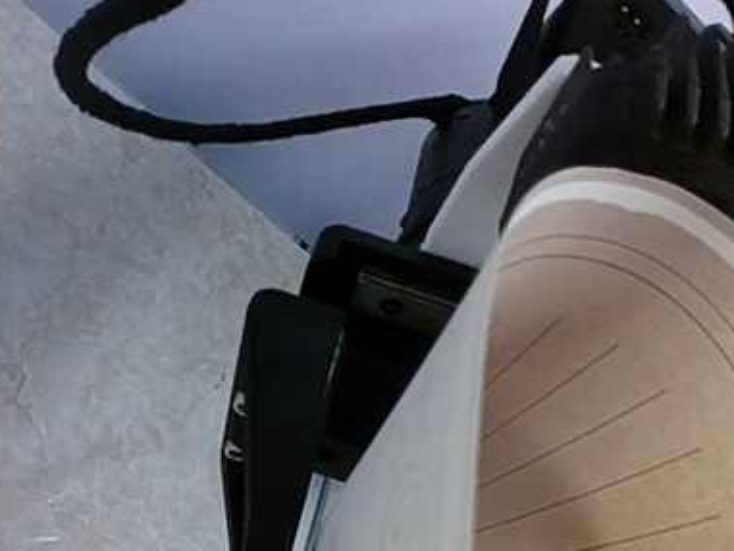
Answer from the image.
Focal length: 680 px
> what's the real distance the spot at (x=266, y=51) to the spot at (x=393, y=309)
The spot at (x=266, y=51) and the spot at (x=393, y=309) are 61.4 cm apart.
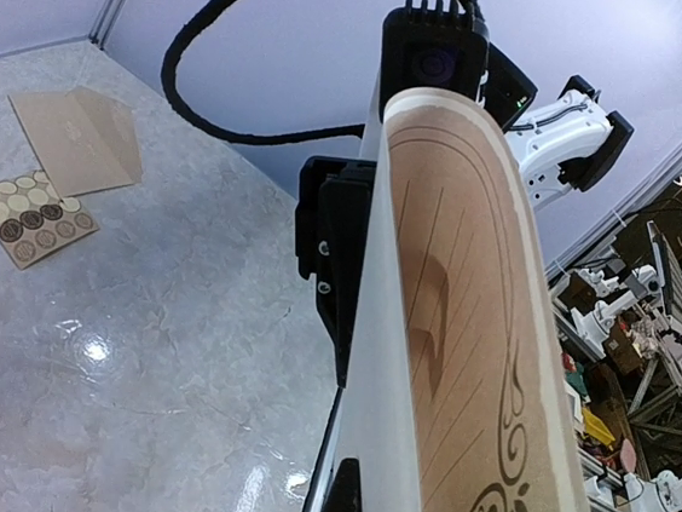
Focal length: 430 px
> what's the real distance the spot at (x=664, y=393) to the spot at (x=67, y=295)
The spot at (x=664, y=393) and the spot at (x=67, y=295) are 397.9 cm apart.
